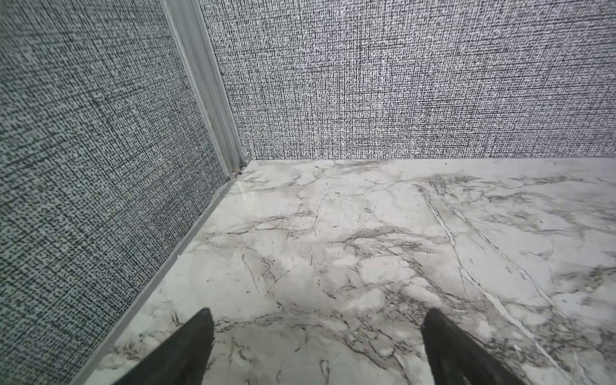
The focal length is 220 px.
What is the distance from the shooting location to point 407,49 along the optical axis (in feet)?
1.213

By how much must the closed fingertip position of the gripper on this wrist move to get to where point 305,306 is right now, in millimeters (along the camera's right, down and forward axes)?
(-11, 54, 128)

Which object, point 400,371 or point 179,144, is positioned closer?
point 400,371

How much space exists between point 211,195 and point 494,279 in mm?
489

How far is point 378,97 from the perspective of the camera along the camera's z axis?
415 mm

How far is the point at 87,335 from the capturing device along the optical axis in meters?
0.250

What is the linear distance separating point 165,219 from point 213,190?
131mm

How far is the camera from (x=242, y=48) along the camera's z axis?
0.397 m

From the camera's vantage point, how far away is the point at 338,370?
0.179m

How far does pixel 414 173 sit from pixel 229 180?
41.0 cm

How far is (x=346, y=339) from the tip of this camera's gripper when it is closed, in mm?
126

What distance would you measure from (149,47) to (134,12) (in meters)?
0.038

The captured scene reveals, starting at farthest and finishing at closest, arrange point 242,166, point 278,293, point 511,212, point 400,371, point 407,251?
point 242,166
point 511,212
point 407,251
point 278,293
point 400,371

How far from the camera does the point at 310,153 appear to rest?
19.35 inches

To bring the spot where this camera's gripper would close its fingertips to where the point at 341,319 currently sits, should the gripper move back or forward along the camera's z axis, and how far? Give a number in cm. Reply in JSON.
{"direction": "forward", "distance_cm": 11.5}

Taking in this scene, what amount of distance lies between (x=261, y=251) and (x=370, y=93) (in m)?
0.335

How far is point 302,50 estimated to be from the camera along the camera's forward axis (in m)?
0.389

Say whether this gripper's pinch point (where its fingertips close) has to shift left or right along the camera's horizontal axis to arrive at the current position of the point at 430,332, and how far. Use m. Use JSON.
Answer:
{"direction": "right", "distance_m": 0.046}

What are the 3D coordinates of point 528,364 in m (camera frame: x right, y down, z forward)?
(0.168, 0.125, 0.170)

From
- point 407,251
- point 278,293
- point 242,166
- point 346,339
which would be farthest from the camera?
point 242,166

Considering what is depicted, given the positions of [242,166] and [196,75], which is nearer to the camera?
[196,75]

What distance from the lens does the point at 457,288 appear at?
8.75 inches

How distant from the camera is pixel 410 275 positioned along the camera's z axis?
23.8 centimetres

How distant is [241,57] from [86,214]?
33.2cm

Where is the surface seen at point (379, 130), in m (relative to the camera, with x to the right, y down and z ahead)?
(0.130, -0.131, 0.447)

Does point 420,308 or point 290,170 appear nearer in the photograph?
point 420,308

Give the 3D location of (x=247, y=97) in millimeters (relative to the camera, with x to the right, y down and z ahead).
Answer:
(-145, -196, 447)
